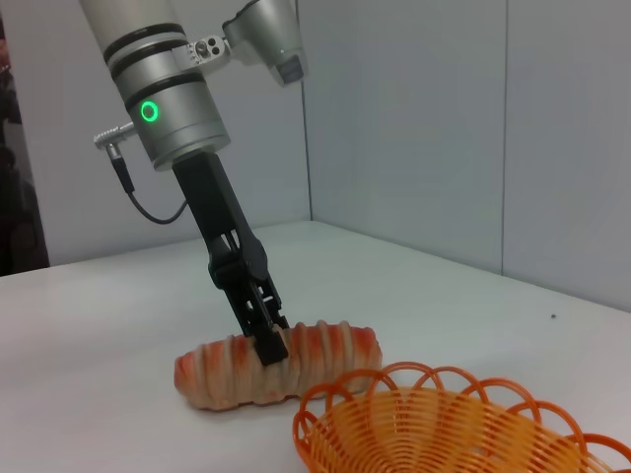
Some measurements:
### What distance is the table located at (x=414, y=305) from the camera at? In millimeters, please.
around 577mm

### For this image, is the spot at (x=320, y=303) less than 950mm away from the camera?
yes

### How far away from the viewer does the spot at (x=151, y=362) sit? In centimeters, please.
around 48.9cm

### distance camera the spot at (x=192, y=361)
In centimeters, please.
around 40.5cm

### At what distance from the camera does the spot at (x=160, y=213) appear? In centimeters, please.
around 87.6cm

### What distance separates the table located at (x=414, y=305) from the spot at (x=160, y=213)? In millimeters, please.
around 454mm

